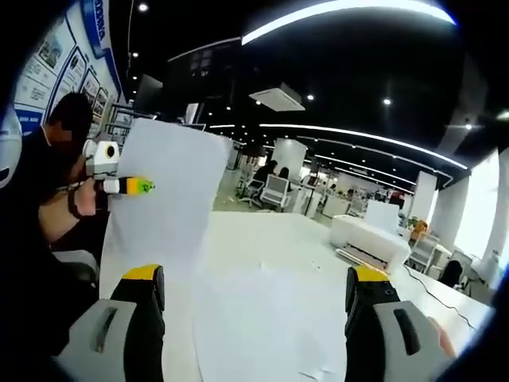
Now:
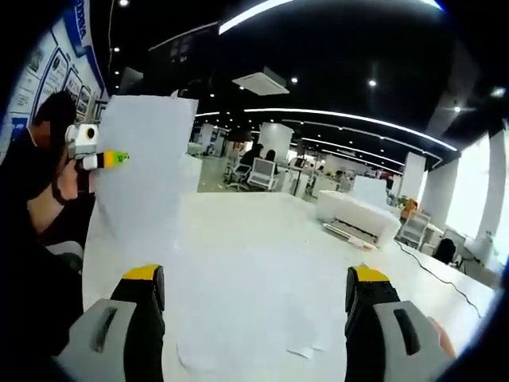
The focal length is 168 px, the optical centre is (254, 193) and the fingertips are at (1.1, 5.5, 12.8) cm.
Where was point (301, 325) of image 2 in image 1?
[312, 350]
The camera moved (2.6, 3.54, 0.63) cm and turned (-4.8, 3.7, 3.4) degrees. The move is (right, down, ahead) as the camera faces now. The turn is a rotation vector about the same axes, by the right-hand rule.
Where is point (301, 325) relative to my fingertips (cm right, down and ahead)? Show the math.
In image 1: (312, 350)
Lens distortion: too large to triangulate
Estimated depth ≈ 20.0 cm
Right of the camera ≈ 7.6 cm
Down from the camera ≈ 21.5 cm
Offset = (right, down, depth) - fingertips = (7.6, 21.5, 20.0) - (1.1, 5.5, 12.8) = (6.5, 16.0, 7.2) cm
Would the fingertips close on that exact spot? no
